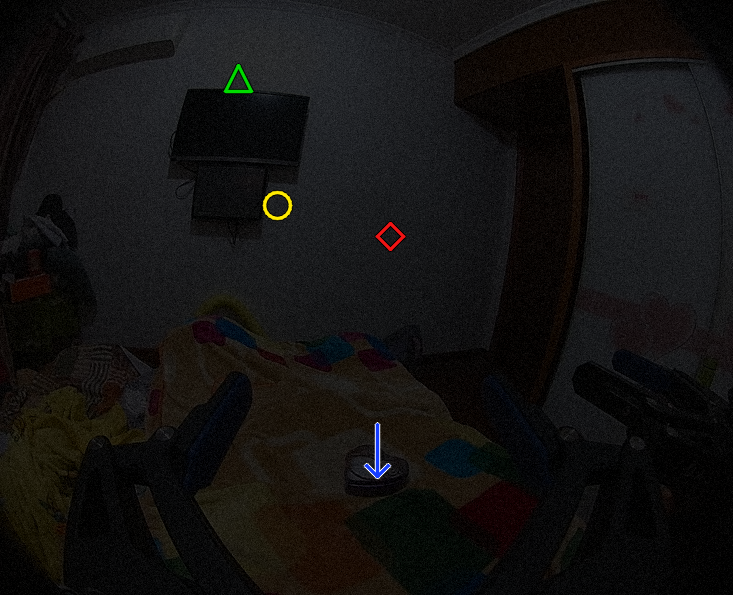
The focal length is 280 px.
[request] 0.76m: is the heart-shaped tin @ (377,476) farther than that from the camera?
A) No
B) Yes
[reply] A
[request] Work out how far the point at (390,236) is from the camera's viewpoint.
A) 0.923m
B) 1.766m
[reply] B
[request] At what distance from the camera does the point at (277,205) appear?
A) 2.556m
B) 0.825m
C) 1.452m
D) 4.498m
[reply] C
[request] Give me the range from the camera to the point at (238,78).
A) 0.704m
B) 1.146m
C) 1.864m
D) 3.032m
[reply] B
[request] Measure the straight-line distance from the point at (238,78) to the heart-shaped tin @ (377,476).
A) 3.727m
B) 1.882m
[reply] B
